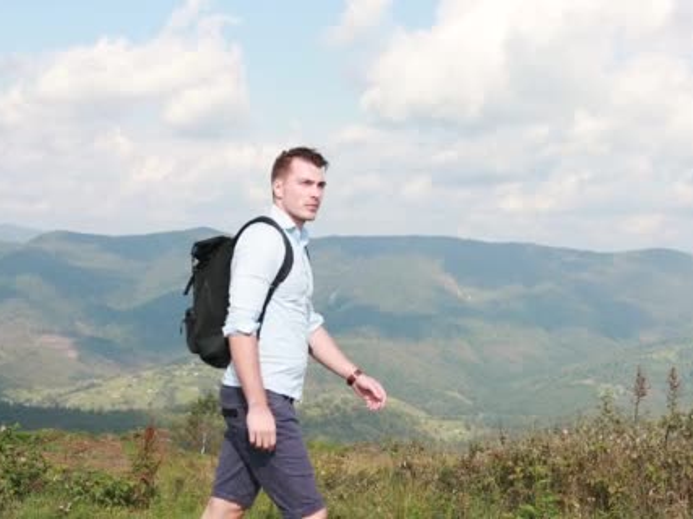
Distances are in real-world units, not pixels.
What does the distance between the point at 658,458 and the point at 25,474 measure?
22.3ft

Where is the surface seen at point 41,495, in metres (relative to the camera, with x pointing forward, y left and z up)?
(9.46, 3.45, -2.67)

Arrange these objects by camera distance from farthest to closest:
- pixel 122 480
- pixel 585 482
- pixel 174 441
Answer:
1. pixel 174 441
2. pixel 122 480
3. pixel 585 482

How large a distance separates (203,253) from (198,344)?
54 centimetres

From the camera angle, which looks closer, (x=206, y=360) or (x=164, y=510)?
(x=206, y=360)

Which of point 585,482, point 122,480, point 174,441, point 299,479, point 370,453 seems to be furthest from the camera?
point 174,441

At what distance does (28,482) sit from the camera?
376 inches

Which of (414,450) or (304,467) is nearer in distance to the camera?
(304,467)

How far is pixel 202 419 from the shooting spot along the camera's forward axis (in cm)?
4983

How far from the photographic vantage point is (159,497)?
9.91 m

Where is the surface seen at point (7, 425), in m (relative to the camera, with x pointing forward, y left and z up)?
(10.03, 4.06, -1.99)

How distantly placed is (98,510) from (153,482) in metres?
1.04

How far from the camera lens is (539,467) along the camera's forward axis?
819 cm

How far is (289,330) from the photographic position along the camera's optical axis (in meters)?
4.62

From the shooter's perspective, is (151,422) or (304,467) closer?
(304,467)

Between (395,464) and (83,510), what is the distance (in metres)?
3.53

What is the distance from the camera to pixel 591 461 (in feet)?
27.0

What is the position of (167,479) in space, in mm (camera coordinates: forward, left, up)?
(11232, 2397, -2953)

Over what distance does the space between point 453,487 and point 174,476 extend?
439 centimetres

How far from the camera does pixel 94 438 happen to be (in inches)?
862

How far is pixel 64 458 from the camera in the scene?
56.7 feet

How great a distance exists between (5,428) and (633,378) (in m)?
7.11

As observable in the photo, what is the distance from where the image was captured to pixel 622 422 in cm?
855
